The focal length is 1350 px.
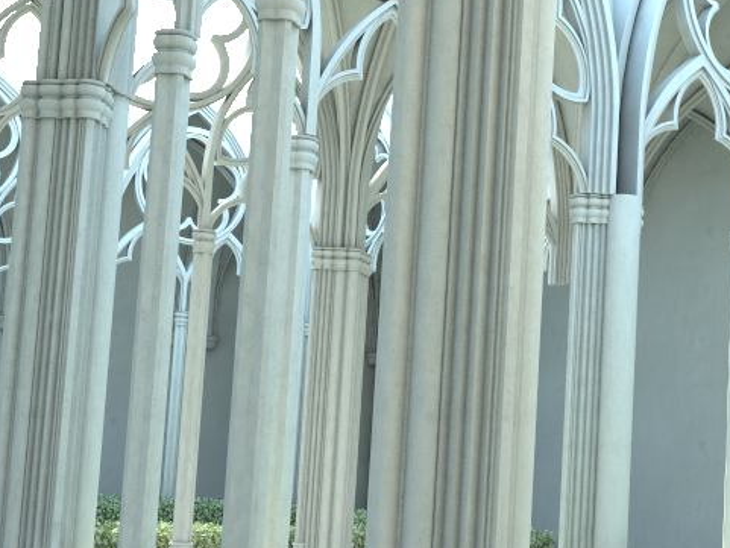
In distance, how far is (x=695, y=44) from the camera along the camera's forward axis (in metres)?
12.0

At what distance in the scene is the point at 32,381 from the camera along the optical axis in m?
8.71

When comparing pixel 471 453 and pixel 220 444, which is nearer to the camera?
pixel 471 453

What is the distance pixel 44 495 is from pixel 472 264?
468 cm

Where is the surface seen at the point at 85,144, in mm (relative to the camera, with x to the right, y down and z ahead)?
(-1746, -809, 8815)

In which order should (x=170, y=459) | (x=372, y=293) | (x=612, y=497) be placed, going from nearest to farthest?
1. (x=612, y=497)
2. (x=170, y=459)
3. (x=372, y=293)

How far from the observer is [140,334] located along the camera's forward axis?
7463 mm

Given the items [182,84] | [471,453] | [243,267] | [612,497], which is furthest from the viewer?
[612,497]

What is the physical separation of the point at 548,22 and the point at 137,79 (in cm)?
470

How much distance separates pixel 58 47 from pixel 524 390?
5213 millimetres

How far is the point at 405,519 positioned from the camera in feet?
15.4

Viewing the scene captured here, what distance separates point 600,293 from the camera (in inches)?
438

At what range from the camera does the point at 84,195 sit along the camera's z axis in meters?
8.78

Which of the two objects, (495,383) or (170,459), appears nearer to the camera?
(495,383)

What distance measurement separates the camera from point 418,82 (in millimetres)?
4917

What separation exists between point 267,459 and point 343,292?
28.8 feet

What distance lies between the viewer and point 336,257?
15.2 m

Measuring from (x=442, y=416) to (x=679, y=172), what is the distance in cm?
1846

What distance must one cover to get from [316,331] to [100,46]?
6607 mm

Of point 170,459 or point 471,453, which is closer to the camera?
point 471,453

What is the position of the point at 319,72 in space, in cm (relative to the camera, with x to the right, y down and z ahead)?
(-32, -147, 998)

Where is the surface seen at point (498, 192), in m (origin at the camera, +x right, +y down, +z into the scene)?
(0.47, -0.29, 4.76)

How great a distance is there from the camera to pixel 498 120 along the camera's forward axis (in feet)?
15.8
